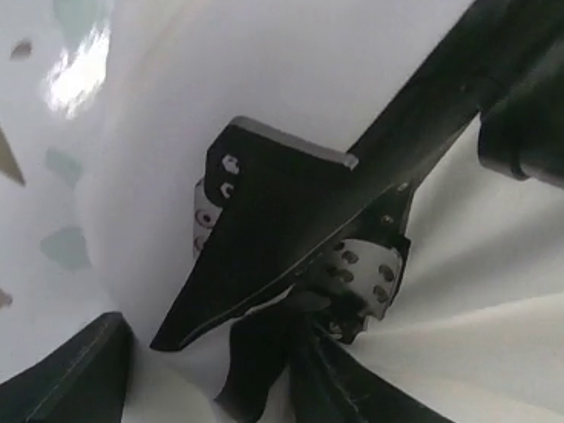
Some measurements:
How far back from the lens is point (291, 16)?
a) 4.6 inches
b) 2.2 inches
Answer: a
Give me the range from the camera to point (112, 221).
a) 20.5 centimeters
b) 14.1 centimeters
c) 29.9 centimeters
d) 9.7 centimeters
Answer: b
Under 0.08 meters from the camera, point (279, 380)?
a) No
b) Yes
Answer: a
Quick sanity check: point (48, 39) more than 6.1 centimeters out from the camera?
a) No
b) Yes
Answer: b
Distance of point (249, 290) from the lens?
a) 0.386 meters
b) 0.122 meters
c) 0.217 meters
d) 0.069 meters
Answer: b
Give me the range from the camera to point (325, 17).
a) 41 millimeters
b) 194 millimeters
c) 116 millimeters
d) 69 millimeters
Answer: c
